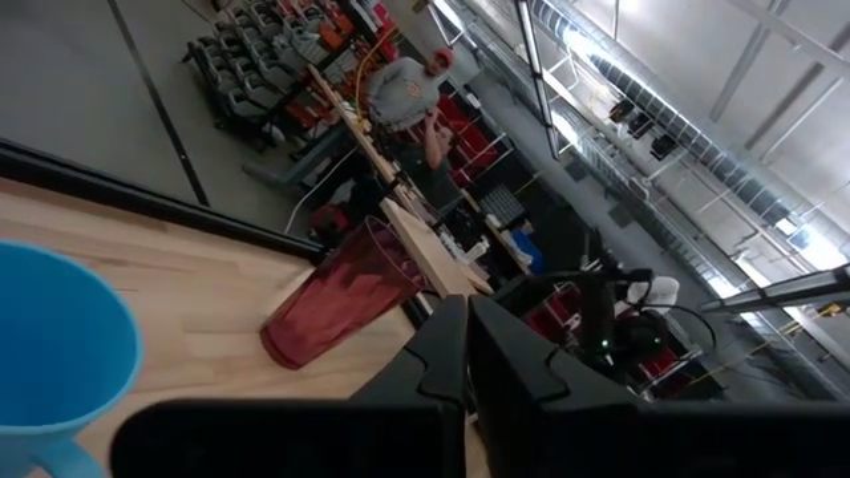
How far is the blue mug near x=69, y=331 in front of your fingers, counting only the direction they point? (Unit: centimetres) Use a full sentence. Ignoring sideways offset, the blue mug near x=69, y=331 is ahead of the fingertips along the tool axis by 7.7 cm.
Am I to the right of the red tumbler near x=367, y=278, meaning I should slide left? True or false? True.
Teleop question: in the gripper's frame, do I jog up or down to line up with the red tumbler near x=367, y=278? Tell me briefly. You'd move down.
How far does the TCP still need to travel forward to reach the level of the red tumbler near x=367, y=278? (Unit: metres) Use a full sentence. Depth-wise, along the approach, the red tumbler near x=367, y=278 lies in front of the fingers by 0.266 m.
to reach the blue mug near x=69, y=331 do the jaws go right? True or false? False.
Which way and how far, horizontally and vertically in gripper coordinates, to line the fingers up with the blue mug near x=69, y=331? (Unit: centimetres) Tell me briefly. Move 17.9 cm to the left and 5.2 cm down.
